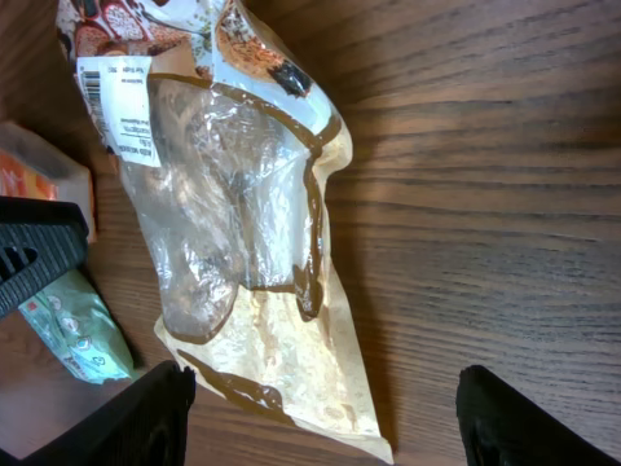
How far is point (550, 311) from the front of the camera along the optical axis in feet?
0.456

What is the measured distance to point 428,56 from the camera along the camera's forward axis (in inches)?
5.04

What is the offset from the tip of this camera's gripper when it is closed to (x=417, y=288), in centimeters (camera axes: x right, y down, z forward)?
(3.7, -1.3, 6.9)

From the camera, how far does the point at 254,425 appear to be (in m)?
0.268

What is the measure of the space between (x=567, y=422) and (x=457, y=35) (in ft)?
0.471

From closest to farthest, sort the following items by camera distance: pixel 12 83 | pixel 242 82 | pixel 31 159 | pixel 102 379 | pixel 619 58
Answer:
pixel 619 58 → pixel 242 82 → pixel 31 159 → pixel 12 83 → pixel 102 379

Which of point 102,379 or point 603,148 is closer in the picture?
point 603,148

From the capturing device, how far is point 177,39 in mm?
142

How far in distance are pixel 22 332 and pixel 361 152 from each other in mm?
425

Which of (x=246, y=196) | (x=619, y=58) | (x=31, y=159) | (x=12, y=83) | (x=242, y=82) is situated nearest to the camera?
(x=619, y=58)

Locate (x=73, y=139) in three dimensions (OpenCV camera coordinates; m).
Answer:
(-0.137, -0.054, 0.248)

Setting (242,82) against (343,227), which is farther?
(343,227)

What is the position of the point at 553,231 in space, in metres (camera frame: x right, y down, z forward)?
(0.077, -0.001, 0.129)

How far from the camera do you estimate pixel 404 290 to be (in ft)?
0.549

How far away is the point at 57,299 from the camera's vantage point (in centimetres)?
28.9

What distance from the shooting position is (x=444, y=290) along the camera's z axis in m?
0.158

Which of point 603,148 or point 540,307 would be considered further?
point 540,307

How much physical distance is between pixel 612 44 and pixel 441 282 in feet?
0.298

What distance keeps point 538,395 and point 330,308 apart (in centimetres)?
8.5

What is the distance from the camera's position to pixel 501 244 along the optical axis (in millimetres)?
139

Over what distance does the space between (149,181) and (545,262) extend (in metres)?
0.151

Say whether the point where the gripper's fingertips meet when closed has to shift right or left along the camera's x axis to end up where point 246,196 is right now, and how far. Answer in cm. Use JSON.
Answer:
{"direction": "left", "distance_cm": 2.8}

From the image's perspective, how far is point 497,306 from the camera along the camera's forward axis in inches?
5.85

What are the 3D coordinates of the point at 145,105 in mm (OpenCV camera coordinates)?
(-59, -46, 154)

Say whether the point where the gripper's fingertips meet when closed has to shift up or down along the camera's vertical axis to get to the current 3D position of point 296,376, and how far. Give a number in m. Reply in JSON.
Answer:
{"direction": "down", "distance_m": 0.026}

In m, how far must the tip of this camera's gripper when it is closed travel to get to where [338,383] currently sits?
0.082

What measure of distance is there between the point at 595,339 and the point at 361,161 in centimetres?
10.1
